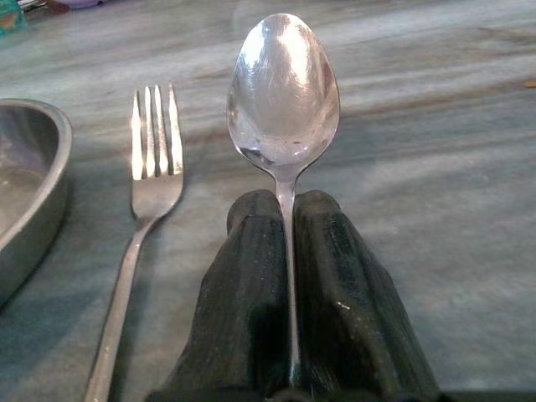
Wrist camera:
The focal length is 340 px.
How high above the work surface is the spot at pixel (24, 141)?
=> about 2.0 centimeters
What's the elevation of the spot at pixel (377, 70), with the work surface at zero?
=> about 0.0 centimeters
